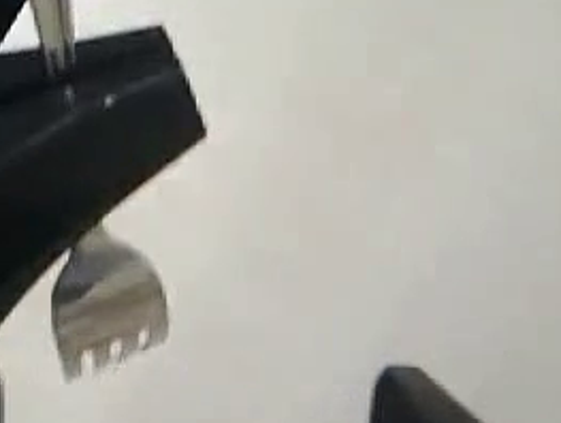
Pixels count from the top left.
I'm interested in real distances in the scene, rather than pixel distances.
Distance of the point at x=227, y=112 relative to the point at x=282, y=97? My estimate is 3.6cm.
Report the depth value at the point at x=227, y=112. Roughly 52.5cm.
How far away from the viewer does the point at x=278, y=325 sit? I'd say 44.9cm.
So which is further, the point at x=348, y=265 or the point at x=184, y=180? Probably the point at x=184, y=180.
I need to know: is the point at x=555, y=165 over 87cm from the camera? True or false? false
the depth at the point at x=282, y=97? The point at x=282, y=97 sits about 50.3cm away.
At what distance from the camera does the point at x=374, y=92 appear? Maybe 46.6cm.
dist the point at x=374, y=92 to the point at x=278, y=325? roughly 11.0cm
